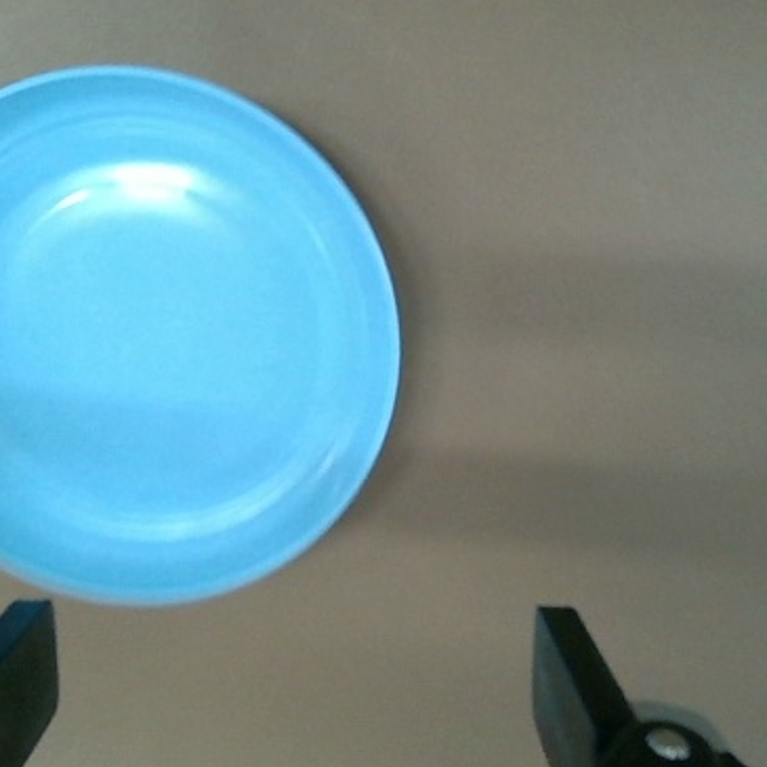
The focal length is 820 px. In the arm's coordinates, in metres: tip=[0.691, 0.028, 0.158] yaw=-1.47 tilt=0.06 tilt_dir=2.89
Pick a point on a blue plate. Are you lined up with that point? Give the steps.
Blue plate: at (125, 314)
Going straight down, the gripper lands at: (332, 417)
Error right in the picture ≈ -0.078 m
Error up in the picture ≈ 0.039 m
Picture right, in the arm's axes = (cos(yaw), sin(yaw)) = (cos(-1.47), sin(-1.47)) = (0.101, -0.995)
Picture up, in the arm's axes = (-sin(yaw), cos(yaw)) = (0.995, 0.101)
Move = error right · picture right + error up · picture up = -0.078 · (0.101, -0.995) + 0.039 · (0.995, 0.101) = (0.031, 0.082) m
Goal = tip + move = (0.691, 0.028) + (0.031, 0.082) = (0.722, 0.110) m
Length of the move = √(0.031² + 0.082²) = 0.088 m
Lined up (within 0.02 m)? 0.088 ≥ 0.02, so no
